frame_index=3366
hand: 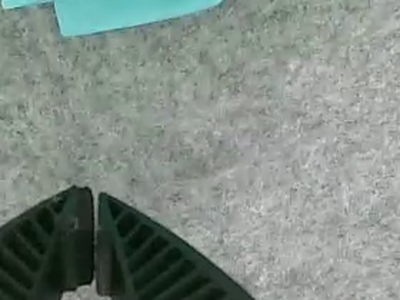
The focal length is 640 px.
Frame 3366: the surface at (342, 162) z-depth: 255 mm.
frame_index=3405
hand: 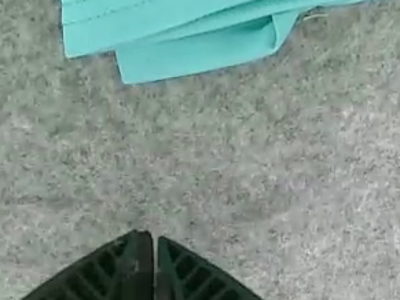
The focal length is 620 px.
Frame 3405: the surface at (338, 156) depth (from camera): 241 mm.
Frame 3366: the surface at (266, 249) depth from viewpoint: 266 mm.
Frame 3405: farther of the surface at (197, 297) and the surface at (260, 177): The surface at (260, 177).
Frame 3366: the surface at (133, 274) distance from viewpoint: 111 mm.
